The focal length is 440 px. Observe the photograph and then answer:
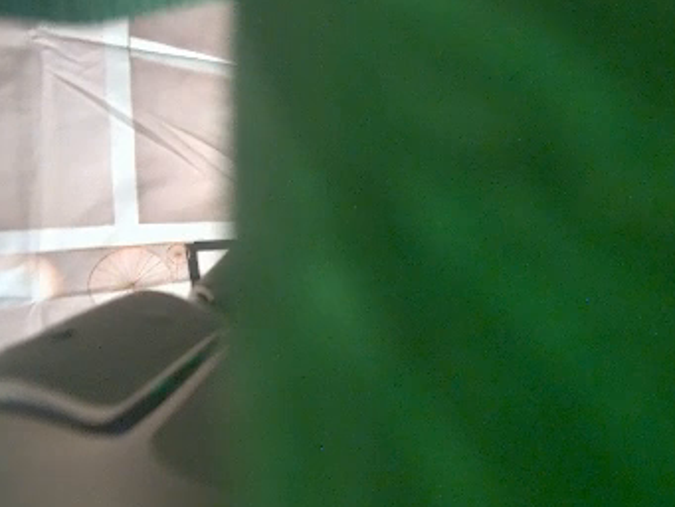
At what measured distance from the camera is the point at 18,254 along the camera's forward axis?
397 millimetres

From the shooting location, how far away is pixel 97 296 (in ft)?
1.396

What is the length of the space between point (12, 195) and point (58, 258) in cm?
5.2

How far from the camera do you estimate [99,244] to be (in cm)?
42.6

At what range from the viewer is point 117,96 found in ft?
1.413

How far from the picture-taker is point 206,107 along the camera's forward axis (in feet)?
1.553

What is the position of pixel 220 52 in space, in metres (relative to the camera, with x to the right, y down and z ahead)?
(-0.111, -0.187, 0.479)

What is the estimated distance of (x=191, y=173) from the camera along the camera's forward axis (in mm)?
465

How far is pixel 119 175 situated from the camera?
1.419ft

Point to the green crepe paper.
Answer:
(618, 242)

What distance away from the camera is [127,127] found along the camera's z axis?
1.431 feet

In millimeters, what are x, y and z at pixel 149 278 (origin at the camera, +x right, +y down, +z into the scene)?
(-165, 21, 447)
